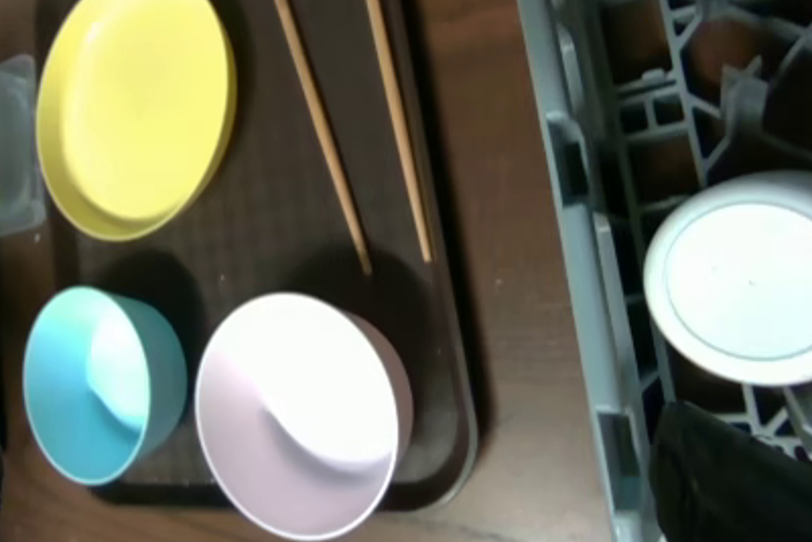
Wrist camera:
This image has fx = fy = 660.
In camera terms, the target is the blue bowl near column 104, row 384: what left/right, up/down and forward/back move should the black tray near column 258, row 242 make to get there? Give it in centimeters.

11.3 cm left; 10.1 cm down; 6.2 cm forward

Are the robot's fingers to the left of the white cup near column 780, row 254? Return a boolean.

true

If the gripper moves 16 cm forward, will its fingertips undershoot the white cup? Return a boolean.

false

